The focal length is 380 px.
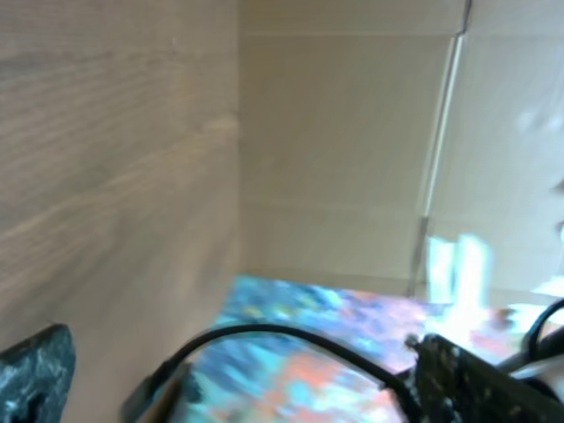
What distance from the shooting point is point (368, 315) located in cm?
106.6

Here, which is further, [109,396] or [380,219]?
[380,219]

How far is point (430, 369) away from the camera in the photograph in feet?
0.298

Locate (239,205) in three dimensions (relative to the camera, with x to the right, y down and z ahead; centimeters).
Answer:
(-10.8, -1.6, 93.7)

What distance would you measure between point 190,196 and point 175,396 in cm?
31.1

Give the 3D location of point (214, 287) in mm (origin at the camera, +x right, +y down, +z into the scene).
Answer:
(-142, 158, 786)

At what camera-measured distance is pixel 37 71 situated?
271 millimetres

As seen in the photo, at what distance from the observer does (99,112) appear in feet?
1.149

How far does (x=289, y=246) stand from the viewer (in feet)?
3.241

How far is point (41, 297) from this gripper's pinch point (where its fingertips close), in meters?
0.276

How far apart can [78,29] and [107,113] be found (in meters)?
0.079

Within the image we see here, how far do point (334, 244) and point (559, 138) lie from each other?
1.676 feet

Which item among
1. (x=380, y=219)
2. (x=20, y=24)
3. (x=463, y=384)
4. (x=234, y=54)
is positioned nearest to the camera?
(x=463, y=384)

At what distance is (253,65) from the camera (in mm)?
829

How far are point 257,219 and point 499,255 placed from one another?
574 millimetres

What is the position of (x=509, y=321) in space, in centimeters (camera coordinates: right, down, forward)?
(56.2, 27.3, 99.3)

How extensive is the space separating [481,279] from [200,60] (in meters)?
0.812

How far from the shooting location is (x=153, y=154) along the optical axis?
46.8 cm

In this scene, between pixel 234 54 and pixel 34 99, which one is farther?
pixel 234 54

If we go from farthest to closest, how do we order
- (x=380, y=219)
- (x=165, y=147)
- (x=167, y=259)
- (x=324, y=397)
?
(x=324, y=397) > (x=380, y=219) > (x=167, y=259) > (x=165, y=147)

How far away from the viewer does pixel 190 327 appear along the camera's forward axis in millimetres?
665

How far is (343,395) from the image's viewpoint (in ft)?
3.912

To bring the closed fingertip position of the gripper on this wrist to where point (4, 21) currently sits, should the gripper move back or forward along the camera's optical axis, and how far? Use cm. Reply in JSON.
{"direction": "forward", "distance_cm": 14.4}

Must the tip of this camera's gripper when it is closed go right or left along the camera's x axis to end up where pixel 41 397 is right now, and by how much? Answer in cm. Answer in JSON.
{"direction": "left", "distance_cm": 4.3}

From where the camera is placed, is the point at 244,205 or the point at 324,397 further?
the point at 324,397

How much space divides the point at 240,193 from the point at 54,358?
86.3 cm

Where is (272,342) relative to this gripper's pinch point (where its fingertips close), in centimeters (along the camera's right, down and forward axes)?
(-2.3, 36.2, 106.0)
